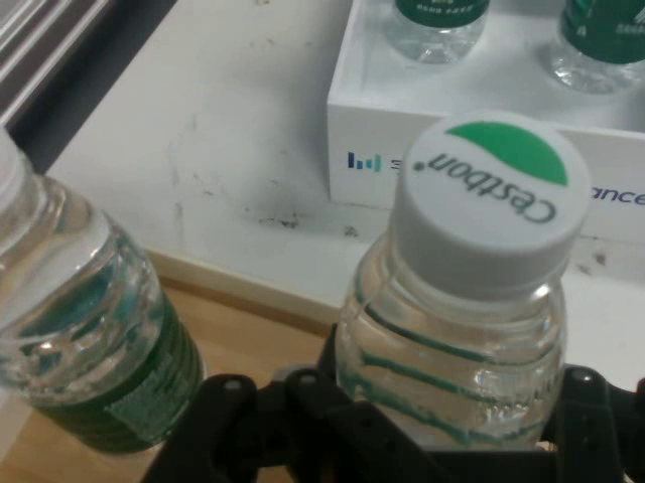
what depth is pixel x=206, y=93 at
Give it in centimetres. approximately 41.2 centimetres
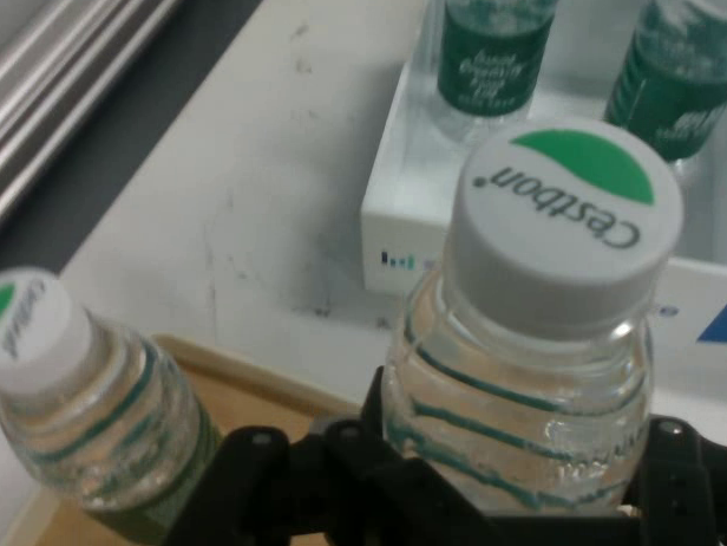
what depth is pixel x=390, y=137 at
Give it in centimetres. approximately 37.4 centimetres
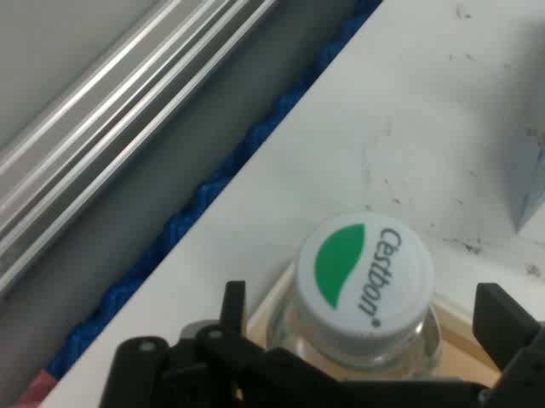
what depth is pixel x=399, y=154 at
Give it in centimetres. approximately 35.3 centimetres
